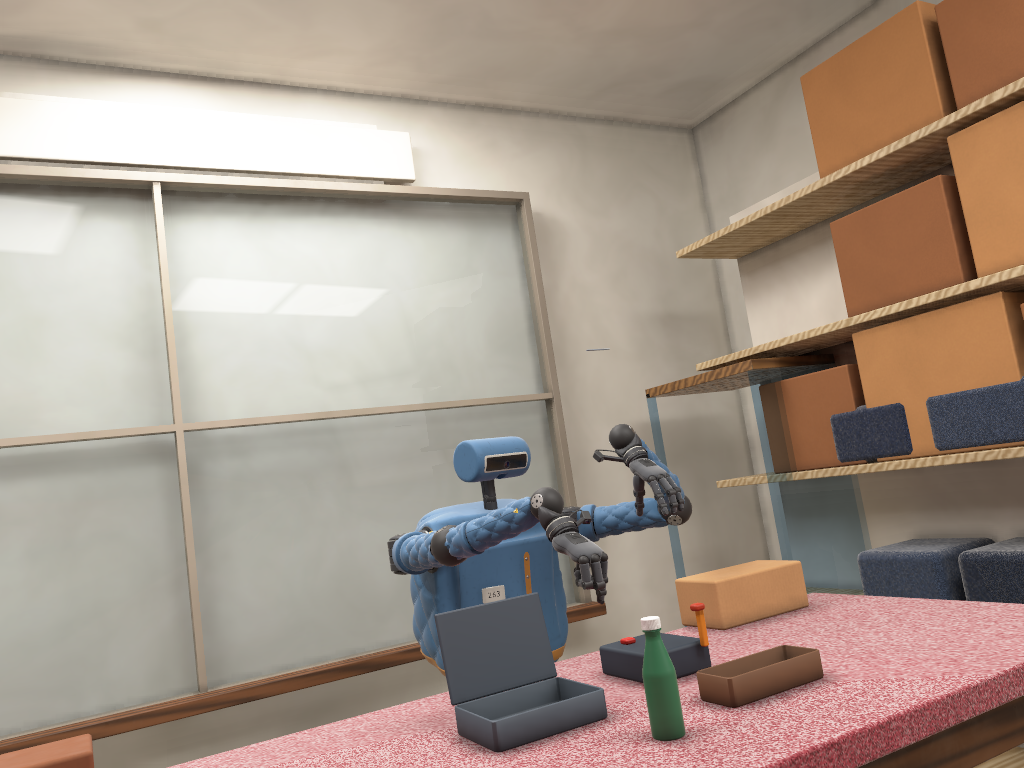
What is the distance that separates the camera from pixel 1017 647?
146.7 cm

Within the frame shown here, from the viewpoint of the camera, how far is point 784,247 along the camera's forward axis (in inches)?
136.38

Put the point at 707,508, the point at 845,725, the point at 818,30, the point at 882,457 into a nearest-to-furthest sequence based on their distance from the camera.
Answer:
the point at 845,725 < the point at 882,457 < the point at 818,30 < the point at 707,508

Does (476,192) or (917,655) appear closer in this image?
(917,655)

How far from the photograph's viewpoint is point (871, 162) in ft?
8.779

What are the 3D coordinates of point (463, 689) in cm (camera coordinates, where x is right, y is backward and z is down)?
(-8.7, -145.8, 54.6)

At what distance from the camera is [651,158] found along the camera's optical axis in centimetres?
425.9

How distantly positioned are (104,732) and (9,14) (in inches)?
92.00

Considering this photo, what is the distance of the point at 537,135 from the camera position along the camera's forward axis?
155.21 inches

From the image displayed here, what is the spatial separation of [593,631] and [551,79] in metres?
2.464

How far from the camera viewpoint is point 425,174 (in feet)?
11.866

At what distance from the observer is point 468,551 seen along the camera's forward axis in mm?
1787

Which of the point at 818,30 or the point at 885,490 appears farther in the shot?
the point at 818,30

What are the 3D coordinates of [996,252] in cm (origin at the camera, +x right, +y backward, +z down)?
(140.5, -236.9, -38.1)

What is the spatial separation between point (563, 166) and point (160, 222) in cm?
189.9

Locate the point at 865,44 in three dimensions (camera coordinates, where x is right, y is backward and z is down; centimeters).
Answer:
(116.8, -269.9, -112.2)

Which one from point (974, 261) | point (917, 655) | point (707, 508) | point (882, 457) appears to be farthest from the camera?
point (707, 508)

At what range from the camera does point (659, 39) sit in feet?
11.348

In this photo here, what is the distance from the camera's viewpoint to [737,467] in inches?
163.40

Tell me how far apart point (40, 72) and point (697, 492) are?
326.9cm

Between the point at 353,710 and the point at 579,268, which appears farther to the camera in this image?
the point at 579,268

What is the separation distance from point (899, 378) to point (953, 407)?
20.5 cm

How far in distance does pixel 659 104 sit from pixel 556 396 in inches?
64.00
